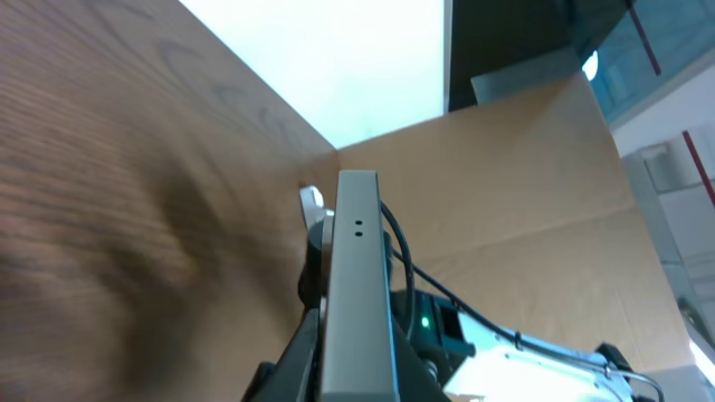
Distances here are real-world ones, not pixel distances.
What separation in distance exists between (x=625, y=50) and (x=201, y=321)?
336.8 cm

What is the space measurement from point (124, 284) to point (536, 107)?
105.1cm

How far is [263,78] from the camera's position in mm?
693

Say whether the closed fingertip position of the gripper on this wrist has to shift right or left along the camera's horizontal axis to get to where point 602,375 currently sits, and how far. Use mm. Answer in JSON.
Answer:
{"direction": "right", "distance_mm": 226}

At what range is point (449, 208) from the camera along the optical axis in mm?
1029

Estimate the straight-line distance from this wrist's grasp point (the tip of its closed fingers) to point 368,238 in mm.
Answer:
24

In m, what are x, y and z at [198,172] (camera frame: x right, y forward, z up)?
(-0.188, 0.418, 0.034)

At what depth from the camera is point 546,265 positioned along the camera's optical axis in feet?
3.082

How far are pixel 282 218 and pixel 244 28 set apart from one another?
0.997 feet

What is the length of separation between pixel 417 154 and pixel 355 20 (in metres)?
0.541

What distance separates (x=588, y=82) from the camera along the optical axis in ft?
3.257

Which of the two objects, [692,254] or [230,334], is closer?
[230,334]

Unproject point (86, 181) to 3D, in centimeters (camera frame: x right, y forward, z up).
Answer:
(-20.9, 27.4, 1.5)

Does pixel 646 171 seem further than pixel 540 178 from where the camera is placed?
Yes

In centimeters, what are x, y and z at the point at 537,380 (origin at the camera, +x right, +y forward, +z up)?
(15.5, 31.5, -15.6)

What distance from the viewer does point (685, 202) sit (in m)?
2.471

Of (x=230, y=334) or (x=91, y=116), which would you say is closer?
(x=91, y=116)

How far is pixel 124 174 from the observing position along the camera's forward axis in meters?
0.311

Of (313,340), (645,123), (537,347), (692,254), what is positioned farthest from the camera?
(692,254)

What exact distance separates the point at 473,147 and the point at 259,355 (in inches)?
32.39

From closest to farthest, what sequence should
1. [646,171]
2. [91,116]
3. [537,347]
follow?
1. [91,116]
2. [537,347]
3. [646,171]

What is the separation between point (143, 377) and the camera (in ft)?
0.903

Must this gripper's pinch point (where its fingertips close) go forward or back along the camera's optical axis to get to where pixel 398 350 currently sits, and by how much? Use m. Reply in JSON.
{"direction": "back", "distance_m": 0.018}

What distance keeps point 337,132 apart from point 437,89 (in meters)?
0.298

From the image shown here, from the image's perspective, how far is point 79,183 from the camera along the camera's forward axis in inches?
10.51

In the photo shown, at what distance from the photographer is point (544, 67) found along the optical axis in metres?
1.029

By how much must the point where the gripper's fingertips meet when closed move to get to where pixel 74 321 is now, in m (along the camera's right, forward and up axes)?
(-0.188, 0.142, -0.045)
